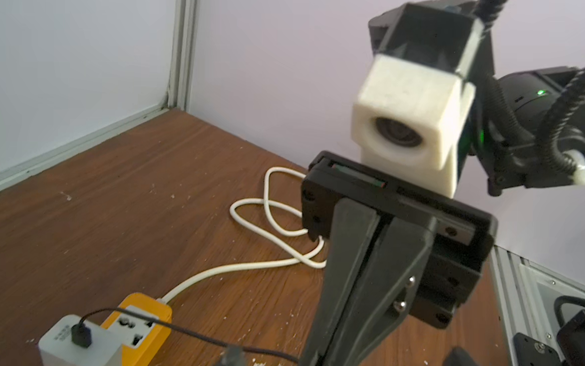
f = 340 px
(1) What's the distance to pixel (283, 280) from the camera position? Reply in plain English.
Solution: By my estimate, pixel (283, 280) is 18.4 in from the camera.
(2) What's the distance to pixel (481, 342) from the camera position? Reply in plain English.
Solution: By my estimate, pixel (481, 342) is 18.1 in from the camera.
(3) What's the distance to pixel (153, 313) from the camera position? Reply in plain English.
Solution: By my estimate, pixel (153, 313) is 14.6 in from the camera.
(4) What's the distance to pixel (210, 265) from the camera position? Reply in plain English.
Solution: By my estimate, pixel (210, 265) is 18.2 in from the camera.
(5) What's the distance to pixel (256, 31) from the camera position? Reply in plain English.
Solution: By my estimate, pixel (256, 31) is 24.0 in from the camera.
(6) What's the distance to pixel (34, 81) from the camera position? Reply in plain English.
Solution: By my estimate, pixel (34, 81) is 18.9 in from the camera.
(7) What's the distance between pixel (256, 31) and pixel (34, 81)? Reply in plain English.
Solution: Pixel (34, 81) lies at a distance from pixel (256, 31) of about 12.7 in.
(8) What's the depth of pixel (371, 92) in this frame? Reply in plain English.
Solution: By my estimate, pixel (371, 92) is 4.0 in from the camera.
